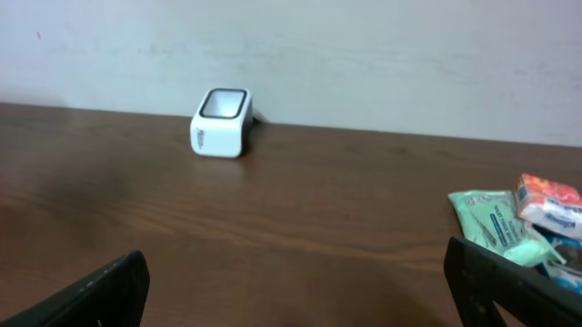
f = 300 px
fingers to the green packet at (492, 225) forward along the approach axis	19.6 cm
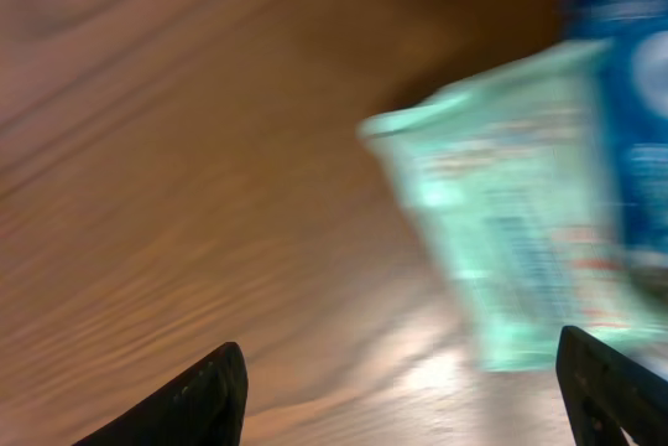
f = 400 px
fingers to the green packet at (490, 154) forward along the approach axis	7.3 cm
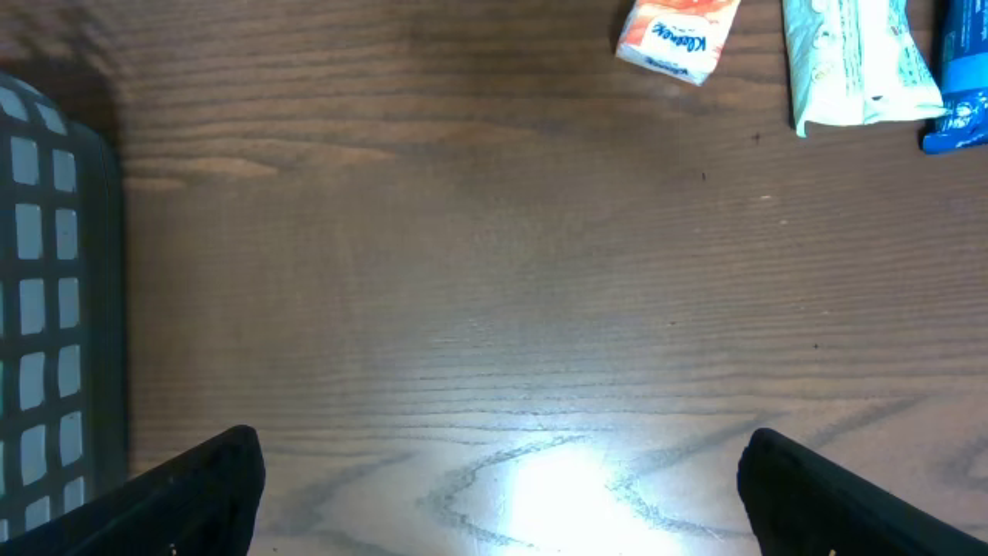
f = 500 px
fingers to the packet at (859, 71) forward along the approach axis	22.2 cm
